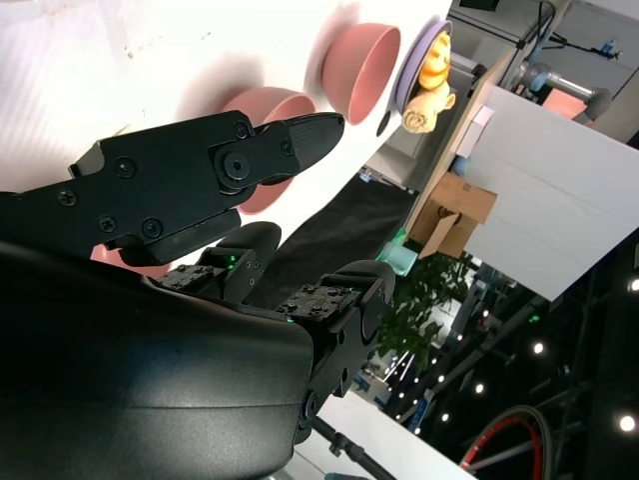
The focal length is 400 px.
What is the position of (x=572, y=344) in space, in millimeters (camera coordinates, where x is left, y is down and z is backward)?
(-2884, 1176, -4483)

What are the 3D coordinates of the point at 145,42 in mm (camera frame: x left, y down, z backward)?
(110, -124, -241)

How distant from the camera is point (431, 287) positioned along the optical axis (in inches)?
163.73

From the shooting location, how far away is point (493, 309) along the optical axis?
18.270 feet

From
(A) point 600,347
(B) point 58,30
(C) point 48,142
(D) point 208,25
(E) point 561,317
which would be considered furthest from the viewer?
(E) point 561,317

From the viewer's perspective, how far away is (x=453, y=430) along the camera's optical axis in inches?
218.89

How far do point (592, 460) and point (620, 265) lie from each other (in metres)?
2.063

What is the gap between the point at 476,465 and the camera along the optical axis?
187.59 inches

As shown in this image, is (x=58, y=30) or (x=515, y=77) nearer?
(x=58, y=30)

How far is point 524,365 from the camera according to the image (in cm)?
495.7

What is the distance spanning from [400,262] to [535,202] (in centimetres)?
141.3

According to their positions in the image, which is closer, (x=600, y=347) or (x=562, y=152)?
(x=562, y=152)

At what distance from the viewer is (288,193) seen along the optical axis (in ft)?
1.901

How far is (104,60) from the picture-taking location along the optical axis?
8.84 inches

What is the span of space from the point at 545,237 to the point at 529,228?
0.335ft

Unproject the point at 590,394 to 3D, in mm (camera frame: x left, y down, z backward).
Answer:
(-2679, 1518, -3879)

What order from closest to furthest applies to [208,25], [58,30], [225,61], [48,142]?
[58,30] → [48,142] → [208,25] → [225,61]

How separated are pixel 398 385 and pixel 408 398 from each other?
0.242 metres

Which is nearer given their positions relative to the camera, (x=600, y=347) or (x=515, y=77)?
(x=515, y=77)

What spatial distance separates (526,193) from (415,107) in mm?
1690

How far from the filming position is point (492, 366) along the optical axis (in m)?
5.494

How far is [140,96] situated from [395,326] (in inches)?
159.94

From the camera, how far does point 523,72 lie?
2.147 metres
